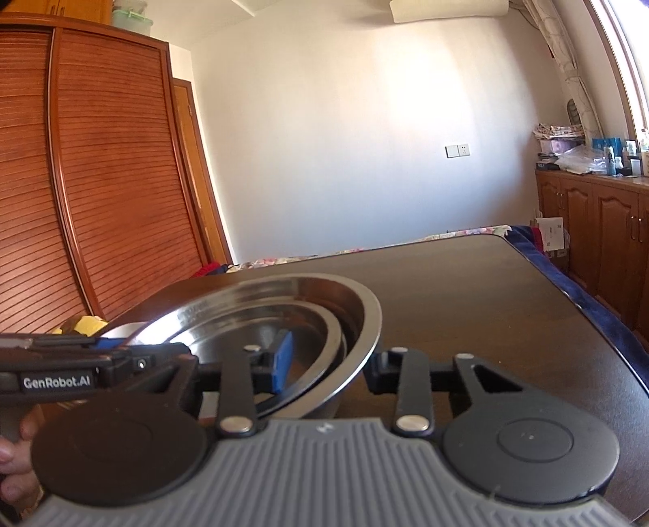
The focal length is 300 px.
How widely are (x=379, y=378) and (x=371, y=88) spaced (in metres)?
2.178

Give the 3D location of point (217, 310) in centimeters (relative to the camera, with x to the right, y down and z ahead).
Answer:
(-7.5, 3.1, 19.0)

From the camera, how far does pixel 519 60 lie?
1.427 m

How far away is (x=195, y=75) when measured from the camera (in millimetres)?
2072

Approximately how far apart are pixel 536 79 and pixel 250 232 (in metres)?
2.607

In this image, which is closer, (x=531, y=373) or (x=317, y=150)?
(x=531, y=373)

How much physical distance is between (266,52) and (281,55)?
0.469ft

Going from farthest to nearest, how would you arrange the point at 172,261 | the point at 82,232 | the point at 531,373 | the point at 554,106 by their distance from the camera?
1. the point at 554,106
2. the point at 172,261
3. the point at 82,232
4. the point at 531,373

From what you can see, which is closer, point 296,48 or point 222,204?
point 296,48

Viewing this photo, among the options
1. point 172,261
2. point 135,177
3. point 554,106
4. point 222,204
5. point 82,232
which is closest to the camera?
point 82,232

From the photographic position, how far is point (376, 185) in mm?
2043

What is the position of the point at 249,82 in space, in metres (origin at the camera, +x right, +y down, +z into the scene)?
(-0.628, -1.462, 1.997)

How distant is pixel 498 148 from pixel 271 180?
1710 mm

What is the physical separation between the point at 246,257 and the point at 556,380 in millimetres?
2514

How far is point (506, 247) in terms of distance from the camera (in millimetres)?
334

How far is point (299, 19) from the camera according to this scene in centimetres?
173.6

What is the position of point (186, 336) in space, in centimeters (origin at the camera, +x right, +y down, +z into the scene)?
(-9.5, 4.8, 18.0)

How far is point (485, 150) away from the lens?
1.753m

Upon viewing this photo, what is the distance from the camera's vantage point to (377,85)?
1.805 m

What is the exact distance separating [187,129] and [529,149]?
2610 mm

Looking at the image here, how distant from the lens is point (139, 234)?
3.463 ft

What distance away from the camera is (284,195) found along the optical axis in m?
2.233

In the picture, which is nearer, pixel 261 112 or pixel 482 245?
pixel 482 245
